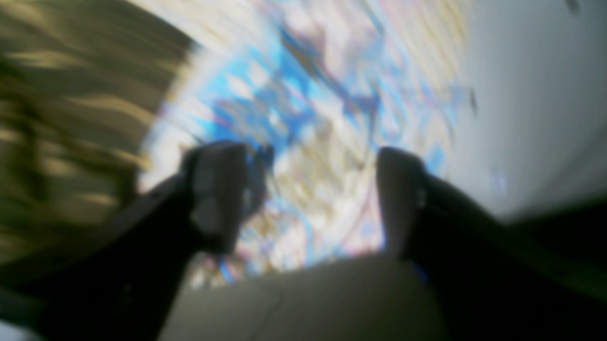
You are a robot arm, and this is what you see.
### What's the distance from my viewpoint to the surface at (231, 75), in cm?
The camera is 20.3 cm from the surface at (231, 75).

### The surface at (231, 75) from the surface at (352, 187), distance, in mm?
Roughly 148 mm in a straight line.

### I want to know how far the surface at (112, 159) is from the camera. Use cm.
I'd say 19.0 cm.

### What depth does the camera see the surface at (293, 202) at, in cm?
Its depth is about 24.8 cm.

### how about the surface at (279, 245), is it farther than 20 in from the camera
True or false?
False

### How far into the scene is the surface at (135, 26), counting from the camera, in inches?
The depth is 6.9 in.

